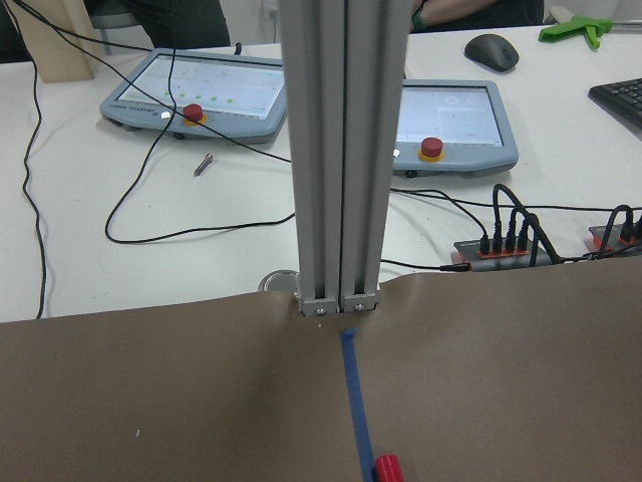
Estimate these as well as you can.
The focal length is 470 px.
How far is the surface at (145, 436) from the surface at (5, 81)? Give it in millimeters. No need to be exact. Digits only.
Answer:
827
If I'm looking through this camera, how far away is the surface at (383, 155)? Give it in millimeters. No need to be exact. Digits only.
Answer:
281
How much distance separates the camera from the surface at (63, 137)? Give it in millimeters. No need to be exact. Digits only.
Answer:
748
Give me the depth of the surface at (378, 193). Give it in millimeters. No need to be exact. Digits only.
Answer:
302
Looking at this photo, what's the depth of the surface at (5, 81)? Give it in millimeters. No need to be exact. Digits only.
Answer:
863
